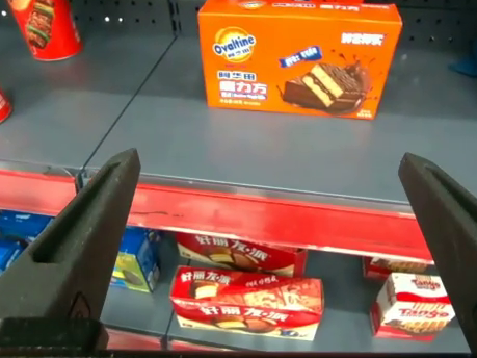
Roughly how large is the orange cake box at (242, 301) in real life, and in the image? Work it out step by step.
True size ≈ 22.9 cm
Edges: (170, 294), (322, 310)
Size in pixels = √((322 − 170)² + (310 − 294)²) = 153 px
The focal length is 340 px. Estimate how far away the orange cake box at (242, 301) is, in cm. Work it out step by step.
Depth = focal length × true size ÷ size in pixels = 340 × 22.9 ÷ 153 = 50.9 cm
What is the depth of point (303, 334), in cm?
54.1
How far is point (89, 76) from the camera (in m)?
0.42
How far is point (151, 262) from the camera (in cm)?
62.6
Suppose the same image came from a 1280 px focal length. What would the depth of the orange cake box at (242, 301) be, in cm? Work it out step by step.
Depth = focal length × true size ÷ size in pixels = 1280 × 22.9 ÷ 153 = 191.6 cm
